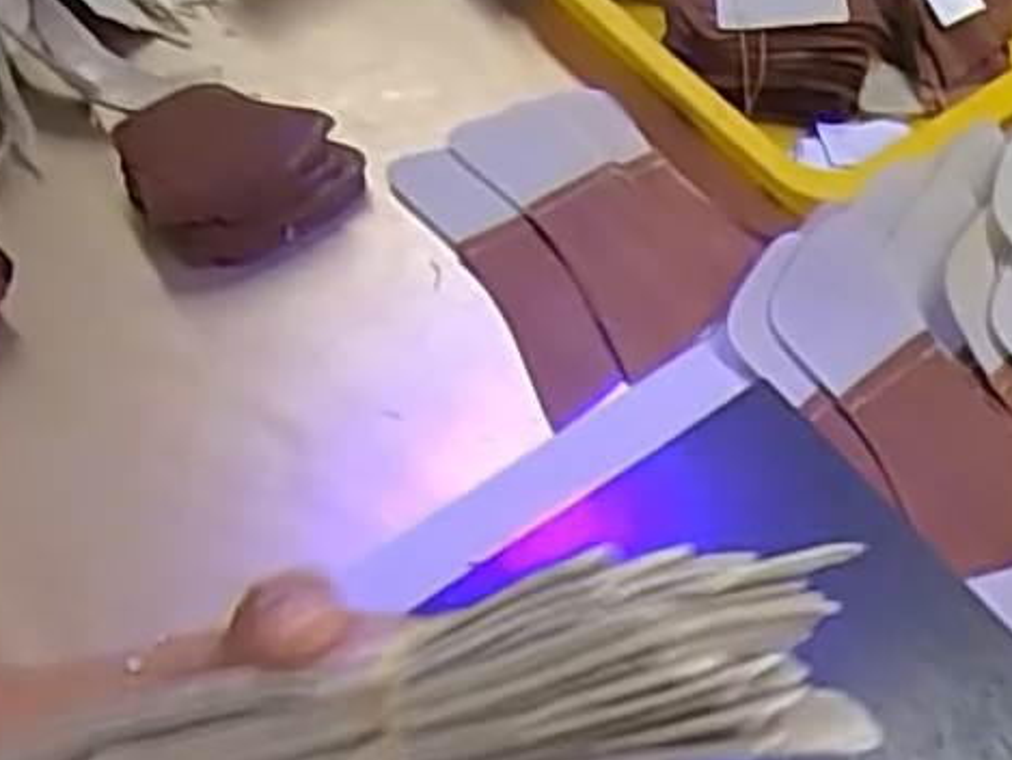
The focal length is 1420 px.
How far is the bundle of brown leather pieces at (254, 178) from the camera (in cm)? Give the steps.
Opposite edges: (123, 178), (366, 178)
Actual size: about 11.0 cm
Size in pixels = 366 - 123 = 243 px
Depth = focal length * actual size / size in pixels = 1420 * 11.0 / 243 = 64.3 cm
